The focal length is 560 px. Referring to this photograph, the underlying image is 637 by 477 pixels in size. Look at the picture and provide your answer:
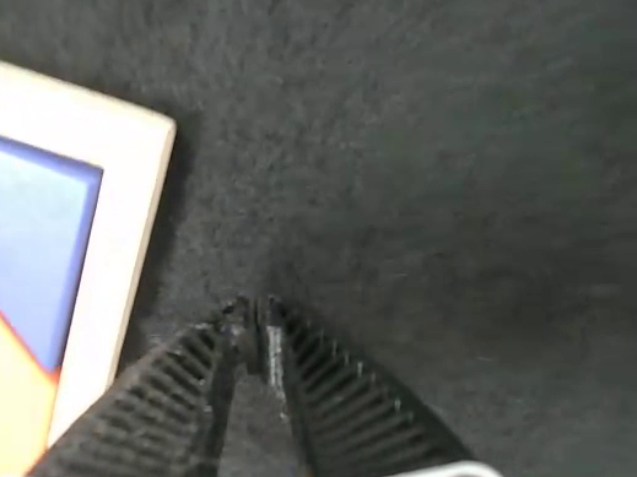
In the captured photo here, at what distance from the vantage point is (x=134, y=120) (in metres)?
0.100

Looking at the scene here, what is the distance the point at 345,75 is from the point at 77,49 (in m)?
0.049

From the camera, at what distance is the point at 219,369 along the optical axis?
0.104 metres

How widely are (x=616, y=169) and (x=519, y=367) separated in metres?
0.046

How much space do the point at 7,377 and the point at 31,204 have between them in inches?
1.65

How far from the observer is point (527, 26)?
0.325ft

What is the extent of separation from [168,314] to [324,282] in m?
0.035

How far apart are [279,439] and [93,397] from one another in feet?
0.144

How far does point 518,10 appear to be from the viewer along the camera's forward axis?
9.8cm

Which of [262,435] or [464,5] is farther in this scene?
[262,435]

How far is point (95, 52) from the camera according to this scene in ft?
0.328

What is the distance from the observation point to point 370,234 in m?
0.113

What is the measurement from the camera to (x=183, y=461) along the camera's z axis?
0.083 m

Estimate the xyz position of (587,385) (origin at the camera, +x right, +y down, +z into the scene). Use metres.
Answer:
(0.060, 0.033, 0.127)

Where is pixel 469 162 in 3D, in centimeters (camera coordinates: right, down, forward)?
(2.9, -1.5, 10.8)

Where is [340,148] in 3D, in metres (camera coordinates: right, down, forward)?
(0.004, -0.017, 0.107)

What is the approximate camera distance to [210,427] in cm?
9.2

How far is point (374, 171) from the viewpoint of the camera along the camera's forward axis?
10.8 cm

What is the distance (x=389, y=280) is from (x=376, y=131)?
0.103ft

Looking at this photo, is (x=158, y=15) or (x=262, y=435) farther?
(x=262, y=435)
